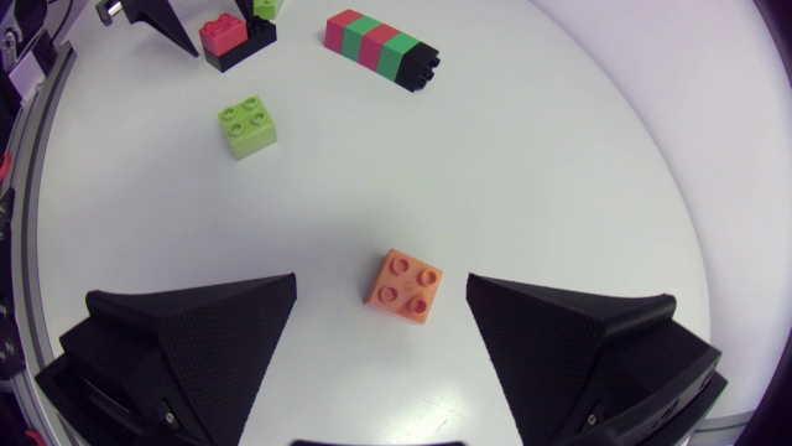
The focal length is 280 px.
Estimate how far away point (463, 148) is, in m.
0.21
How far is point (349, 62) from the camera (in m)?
0.22
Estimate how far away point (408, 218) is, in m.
0.18
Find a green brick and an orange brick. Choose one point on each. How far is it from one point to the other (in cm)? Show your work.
Green brick: at (245, 122), depth ≈ 15.6 cm
Orange brick: at (408, 278), depth ≈ 14.2 cm
Offset in the image plane ≈ 13.5 cm
Depth offset = 15.6 - 14.2 = 1.4 cm
Distance = √(offset in the image plane² + depth offset²) = √(13.5² + 1.4²) = 13.6 cm
